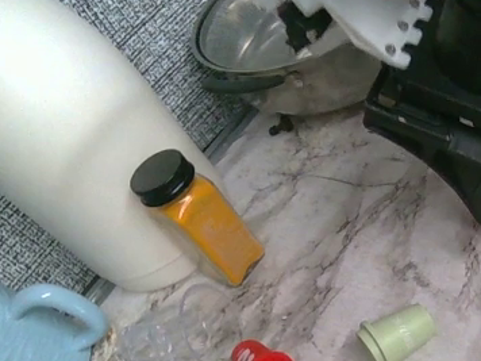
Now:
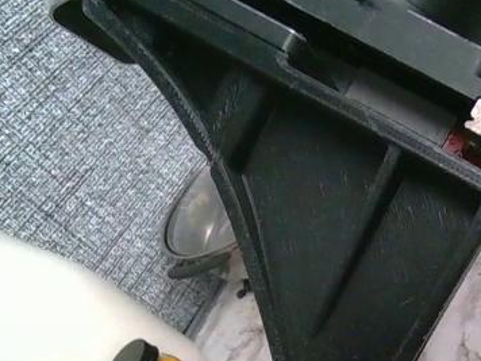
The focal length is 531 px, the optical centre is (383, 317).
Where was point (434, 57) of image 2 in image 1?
moved
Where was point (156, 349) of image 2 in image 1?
[191, 167]
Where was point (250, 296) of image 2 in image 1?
[285, 136]
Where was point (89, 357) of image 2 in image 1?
[109, 156]
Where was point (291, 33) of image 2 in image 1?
moved
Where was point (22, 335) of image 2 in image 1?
[38, 108]
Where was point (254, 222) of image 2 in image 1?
moved
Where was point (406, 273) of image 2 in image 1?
moved
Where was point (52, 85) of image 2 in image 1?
out of view
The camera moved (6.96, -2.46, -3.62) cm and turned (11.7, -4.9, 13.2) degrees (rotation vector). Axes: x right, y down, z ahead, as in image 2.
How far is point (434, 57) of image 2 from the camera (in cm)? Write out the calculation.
Same point in image 1: it moved, so can't triangulate
Depth ~ 10.9 cm
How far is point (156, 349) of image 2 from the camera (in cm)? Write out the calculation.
Same point in image 1: (191, 167)
Lens distortion: small
With the camera's turn undone = (191, 167) rotated by (-11.7, 4.9, -13.2) degrees = (230, 320)
Parallax in x = 230 - 156 = 74 px
Pixels from centre = 230 - 383 = -153 px
Depth = (focal length * move right - pixels from centre * move ahead) / parallax = (531 * 6.96 - (-153) * (-3.62)) / 74 = (3695.76 - 553.86) / 74 = 3141.9 / 74 = 42.5 cm
